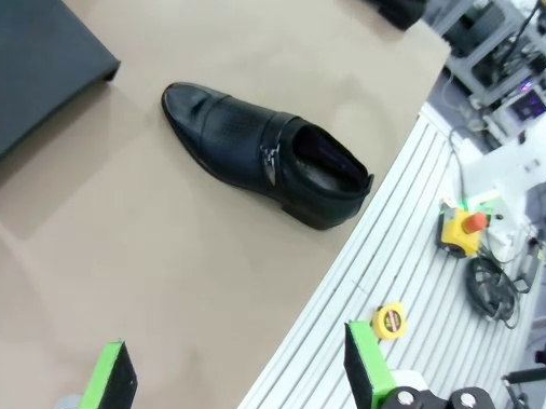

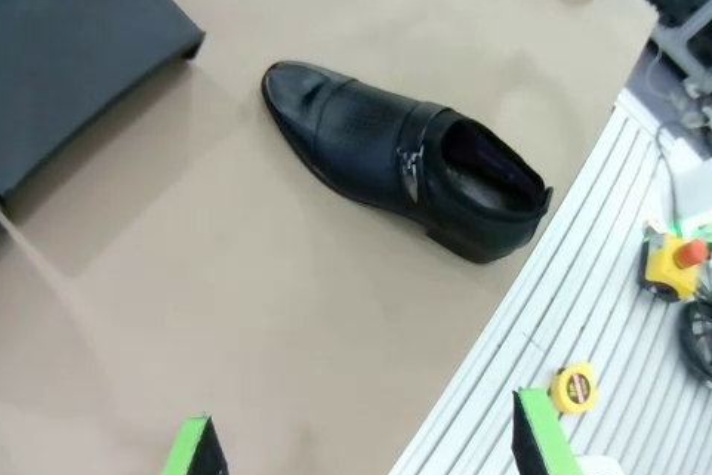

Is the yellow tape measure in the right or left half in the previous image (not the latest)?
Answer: right
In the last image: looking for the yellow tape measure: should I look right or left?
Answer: right
